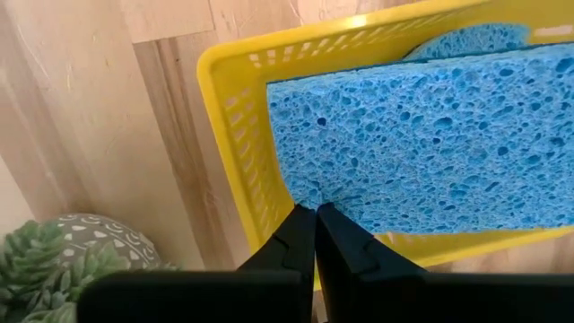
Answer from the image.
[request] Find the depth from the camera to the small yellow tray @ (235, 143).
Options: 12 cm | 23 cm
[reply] 12 cm
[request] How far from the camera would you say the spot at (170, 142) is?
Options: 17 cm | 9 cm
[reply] 17 cm
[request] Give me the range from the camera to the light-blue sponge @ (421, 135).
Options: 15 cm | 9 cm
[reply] 9 cm
